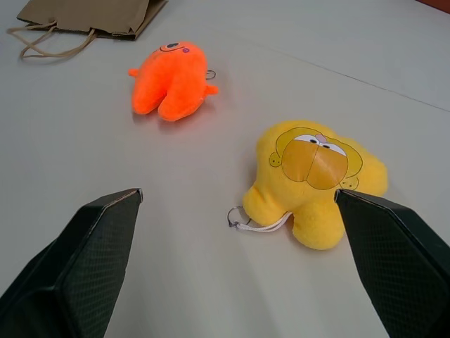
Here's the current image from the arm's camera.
<question>Would it be a mistake to describe the yellow-orange toy at [306, 162] as being to the left of the orange toy at [171, 79] in this photo?</question>
<answer>yes</answer>
<question>To make the centring error on the yellow-orange toy at [306, 162] worse, should the camera be rotated right or left?</question>
<answer>left</answer>
<question>To remove the bag at [114, 19] from the shot by discarding one half, left or right, which half goes?</question>
<answer>left</answer>
<question>Trimming the image from the bottom edge upward, which of the yellow-orange toy at [306, 162] or the orange toy at [171, 79] stays visible longer?</question>
<answer>the orange toy</answer>
<question>Suppose someone insists the orange toy at [171, 79] is not closer to the camera than the yellow-orange toy at [306, 162]. Are they wrong or right?</question>
<answer>right</answer>
